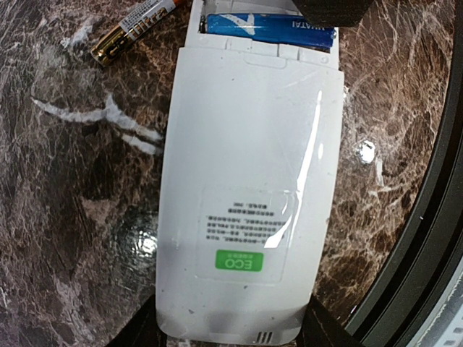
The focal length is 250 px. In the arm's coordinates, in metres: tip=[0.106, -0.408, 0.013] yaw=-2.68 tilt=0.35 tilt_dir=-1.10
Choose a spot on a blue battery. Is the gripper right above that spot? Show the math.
Blue battery: at (286, 29)
Where the gripper would land: (231, 305)
Error right in the picture: about 0.020 m
Error up in the picture: about 0.102 m
Picture right, in the arm's axes = (cos(yaw), sin(yaw)) = (cos(-2.68), sin(-2.68)) = (-0.895, -0.445)
Picture up, in the arm's axes = (-sin(yaw), cos(yaw)) = (0.445, -0.895)
Move = error right * picture right + error up * picture up = 0.020 * (-0.895, -0.445) + 0.102 * (0.445, -0.895) = (0.027, -0.100) m
New position = tip + move = (0.106, -0.408) + (0.027, -0.100) = (0.133, -0.508) m
Length of the move = sqrt(0.027^2 + (-0.100)^2) = 0.104 m
Lined up (within 0.02 m)? 0.104 >= 0.02, so no
